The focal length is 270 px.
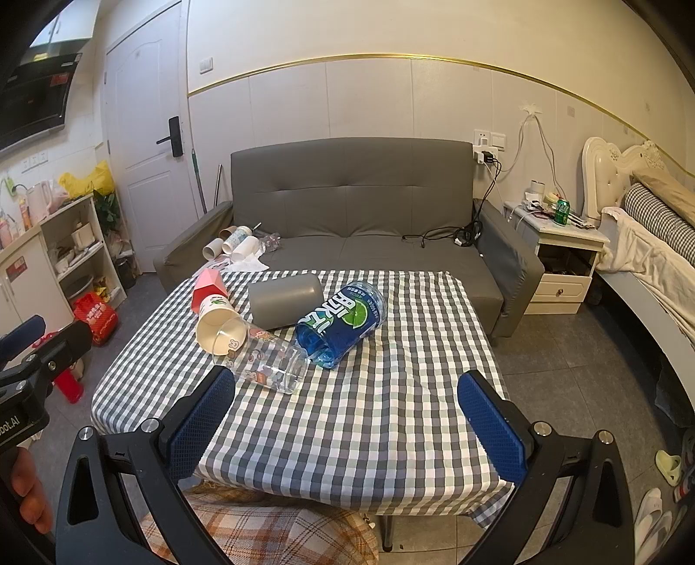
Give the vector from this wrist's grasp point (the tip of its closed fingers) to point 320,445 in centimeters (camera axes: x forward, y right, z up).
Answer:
(10.0, -2.8, -11.3)

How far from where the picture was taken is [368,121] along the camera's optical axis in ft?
3.397

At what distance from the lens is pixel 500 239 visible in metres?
0.832

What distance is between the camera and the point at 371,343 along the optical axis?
35.0 cm

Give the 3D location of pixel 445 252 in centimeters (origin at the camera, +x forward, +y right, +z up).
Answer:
(99.9, 38.4, 15.4)

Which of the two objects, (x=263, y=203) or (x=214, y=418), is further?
(x=263, y=203)

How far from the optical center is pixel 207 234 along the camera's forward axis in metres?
1.076

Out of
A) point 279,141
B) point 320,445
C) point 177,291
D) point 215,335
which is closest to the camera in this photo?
point 320,445

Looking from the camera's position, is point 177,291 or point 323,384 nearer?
point 323,384

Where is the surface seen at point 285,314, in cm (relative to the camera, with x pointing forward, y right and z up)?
(35.6, -8.4, -3.0)

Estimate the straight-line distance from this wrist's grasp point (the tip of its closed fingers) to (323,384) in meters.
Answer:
0.183

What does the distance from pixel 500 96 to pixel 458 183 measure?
1.744 ft

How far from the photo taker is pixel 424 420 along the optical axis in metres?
0.247

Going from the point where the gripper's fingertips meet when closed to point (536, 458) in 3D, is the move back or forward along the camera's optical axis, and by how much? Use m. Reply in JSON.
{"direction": "back", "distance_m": 0.080}

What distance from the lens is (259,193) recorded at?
3.818 feet

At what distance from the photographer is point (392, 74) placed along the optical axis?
89.3 cm

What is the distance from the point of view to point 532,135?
3.007 feet

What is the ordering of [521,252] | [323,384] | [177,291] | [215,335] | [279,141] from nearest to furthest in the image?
[323,384] → [215,335] → [177,291] → [521,252] → [279,141]

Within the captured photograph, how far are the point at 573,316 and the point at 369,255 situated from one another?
1.145m

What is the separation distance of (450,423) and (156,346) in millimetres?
432

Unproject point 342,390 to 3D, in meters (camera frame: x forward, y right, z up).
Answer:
(0.286, -0.006, -0.111)

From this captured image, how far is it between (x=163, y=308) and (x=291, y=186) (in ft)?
2.871

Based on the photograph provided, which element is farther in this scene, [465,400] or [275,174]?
[275,174]

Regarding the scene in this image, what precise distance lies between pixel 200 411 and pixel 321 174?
3.833 feet

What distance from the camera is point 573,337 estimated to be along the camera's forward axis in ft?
3.047

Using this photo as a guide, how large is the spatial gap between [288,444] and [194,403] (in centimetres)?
19.2

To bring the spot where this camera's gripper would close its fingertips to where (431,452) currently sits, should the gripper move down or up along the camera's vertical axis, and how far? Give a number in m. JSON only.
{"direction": "down", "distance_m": 0.116}
